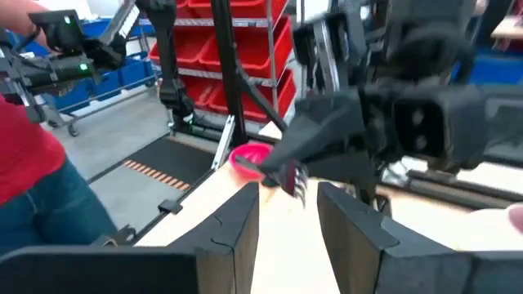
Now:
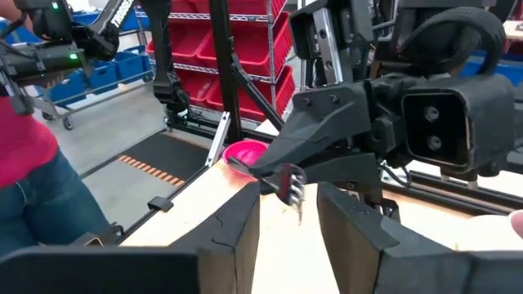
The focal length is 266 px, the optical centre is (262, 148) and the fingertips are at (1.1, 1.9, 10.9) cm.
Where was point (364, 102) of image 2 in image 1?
[358, 106]
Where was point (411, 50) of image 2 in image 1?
[398, 60]
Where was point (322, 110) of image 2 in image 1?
[321, 114]
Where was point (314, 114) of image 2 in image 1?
[314, 117]
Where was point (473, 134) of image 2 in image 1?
[452, 134]
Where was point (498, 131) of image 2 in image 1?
[473, 131]
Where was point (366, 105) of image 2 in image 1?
[360, 109]
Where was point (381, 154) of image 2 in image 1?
[374, 152]
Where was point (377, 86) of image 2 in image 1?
[369, 94]
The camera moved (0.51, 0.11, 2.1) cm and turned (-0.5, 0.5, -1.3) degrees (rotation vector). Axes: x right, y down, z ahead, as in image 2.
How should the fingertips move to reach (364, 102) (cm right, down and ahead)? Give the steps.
Same point in image 1: (358, 106)
Lens distortion: small
Corrected for the turn = (358, 106) rotated by (0.5, -0.5, 1.3) degrees = (356, 106)
Shift in x = 356 - 364 = -8 px, too small to triangulate
Estimated depth ≈ 15.5 cm
Right of the camera = (x - centre x) × depth / focal length = (364 - 262) × 15.5 / 266 = 5.9 cm
Down from the camera = (y - centre y) × depth / focal length = (102 - 148) × 15.5 / 266 = -2.7 cm
From the fingertips = (right, down, depth) - fingertips = (5.9, -2.7, 15.5) - (1.1, 1.9, 10.9) = (4.8, -4.6, 4.6) cm
Between the fingers? no
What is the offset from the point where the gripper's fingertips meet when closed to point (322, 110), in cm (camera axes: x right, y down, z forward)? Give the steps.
Same point in image 1: (321, 114)
Lens distortion: small
Corrected for the turn = (321, 114) rotated by (0.5, -0.5, 1.3) degrees = (319, 113)
Shift in x = 319 - 322 = -3 px, too small to triangulate
Estimated depth ≈ 17.2 cm
Right of the camera = (x - centre x) × depth / focal length = (322 - 262) × 17.2 / 266 = 3.9 cm
Down from the camera = (y - centre y) × depth / focal length = (110 - 148) × 17.2 / 266 = -2.5 cm
From the fingertips = (right, down, depth) - fingertips = (3.9, -2.5, 17.2) - (1.1, 1.9, 10.9) = (2.8, -4.4, 6.3) cm
Between the fingers? no
